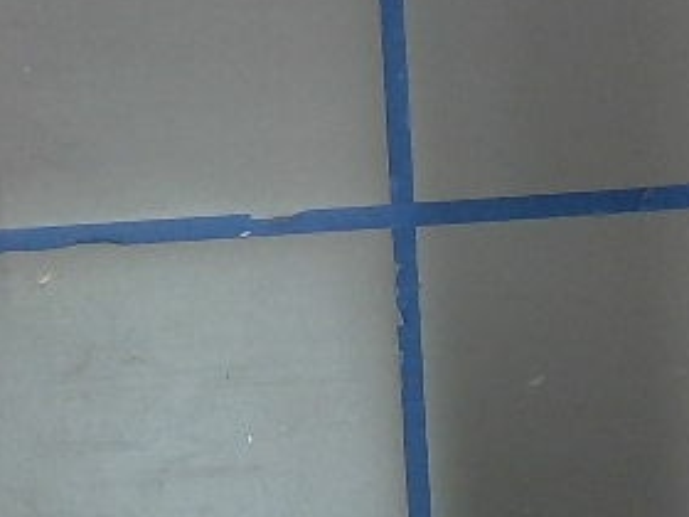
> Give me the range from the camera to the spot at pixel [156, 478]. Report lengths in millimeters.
493 millimeters
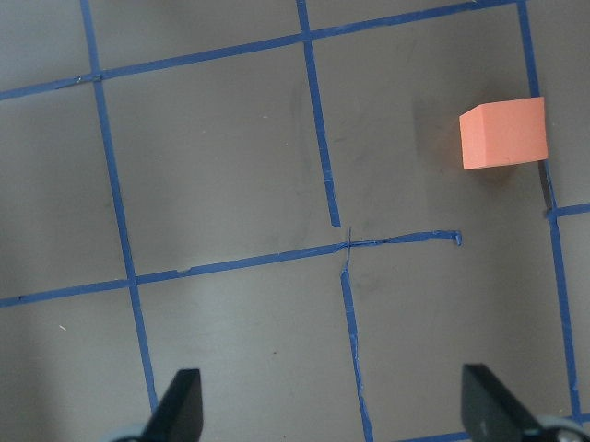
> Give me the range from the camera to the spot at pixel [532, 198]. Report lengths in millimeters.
473 millimeters
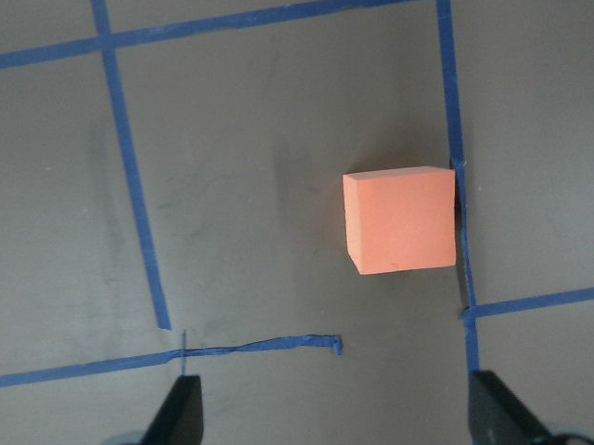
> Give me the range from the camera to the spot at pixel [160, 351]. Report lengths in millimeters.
347 millimeters
